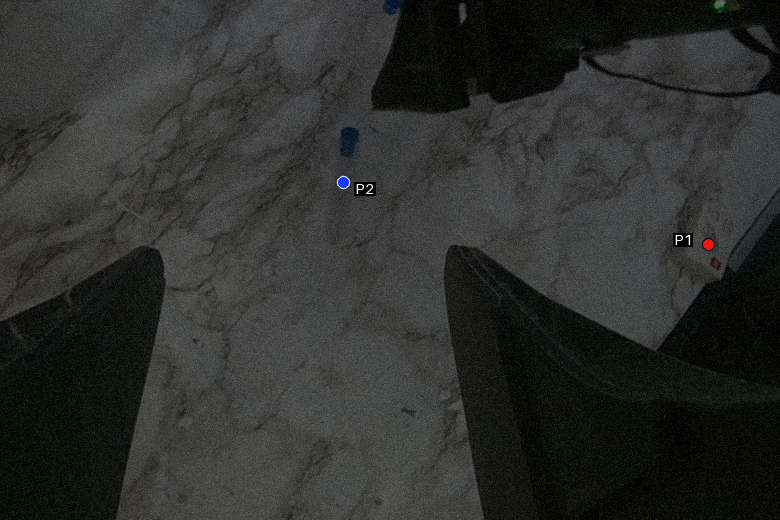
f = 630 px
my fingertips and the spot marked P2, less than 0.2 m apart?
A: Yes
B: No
B
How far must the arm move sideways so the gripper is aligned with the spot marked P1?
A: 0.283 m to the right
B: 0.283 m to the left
A
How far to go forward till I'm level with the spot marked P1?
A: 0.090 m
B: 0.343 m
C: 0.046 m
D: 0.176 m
D
